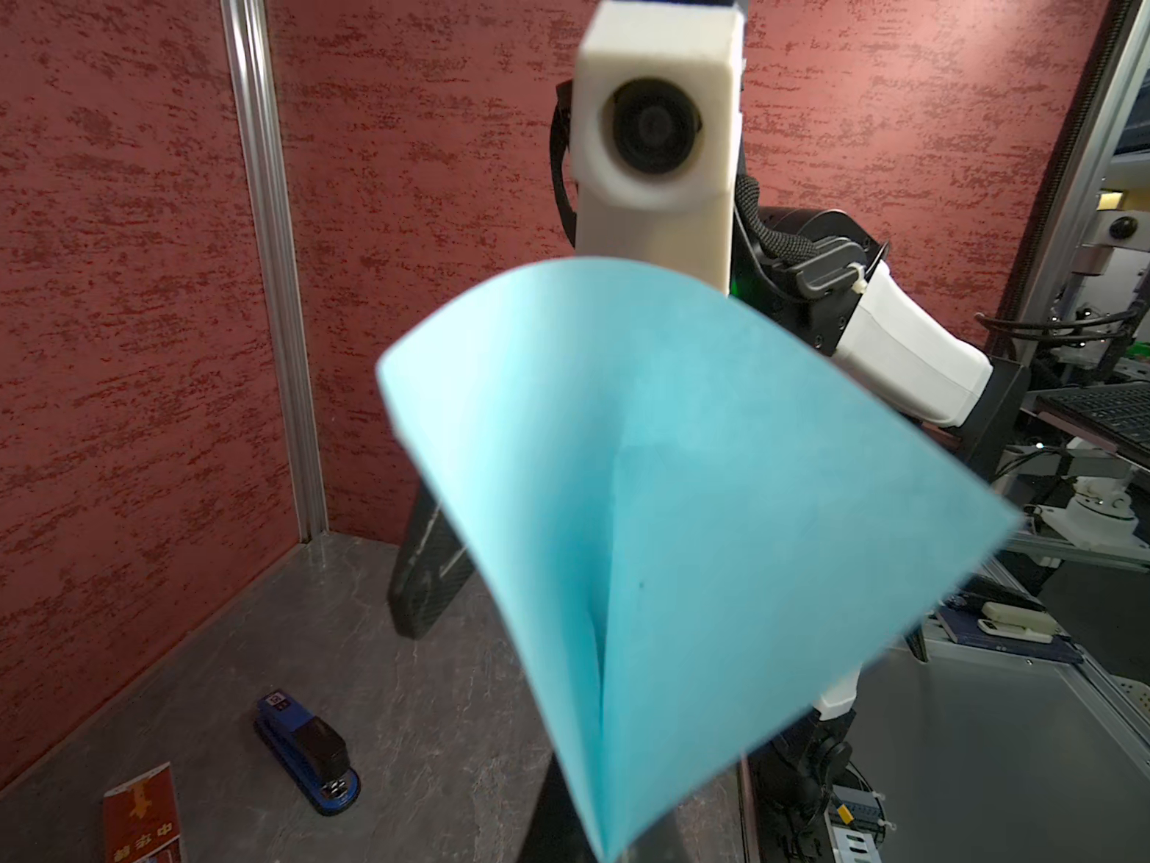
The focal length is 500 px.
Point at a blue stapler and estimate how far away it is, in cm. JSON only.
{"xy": [307, 753], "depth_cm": 48.9}
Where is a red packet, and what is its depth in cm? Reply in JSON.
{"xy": [141, 828], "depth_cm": 44.7}
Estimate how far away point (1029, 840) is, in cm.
52.9
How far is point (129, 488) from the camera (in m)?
0.581
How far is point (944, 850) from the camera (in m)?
0.513
